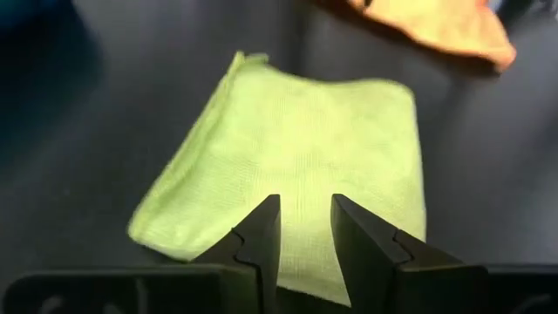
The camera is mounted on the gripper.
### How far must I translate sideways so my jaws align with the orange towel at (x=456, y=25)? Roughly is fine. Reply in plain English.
The lateral offset of the orange towel at (x=456, y=25) from the gripper fingertips is 19 cm to the right.

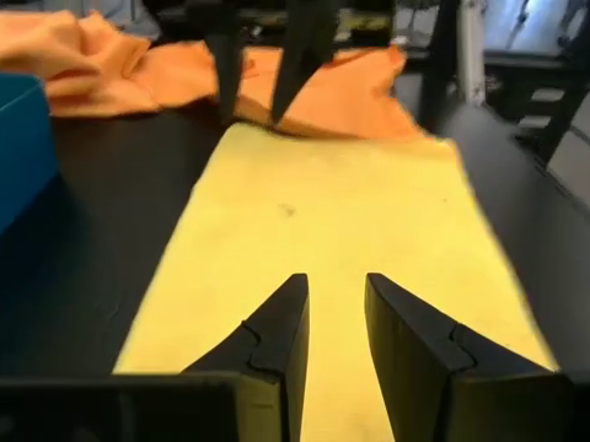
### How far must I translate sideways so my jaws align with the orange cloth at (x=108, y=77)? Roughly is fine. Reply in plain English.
The lateral offset of the orange cloth at (x=108, y=77) from the gripper fingertips is 22 cm to the left.

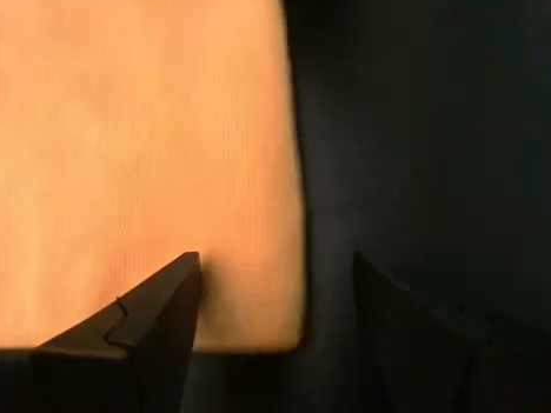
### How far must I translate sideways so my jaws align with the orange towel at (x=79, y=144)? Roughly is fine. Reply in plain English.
The lateral offset of the orange towel at (x=79, y=144) from the gripper fingertips is 7 cm to the left.

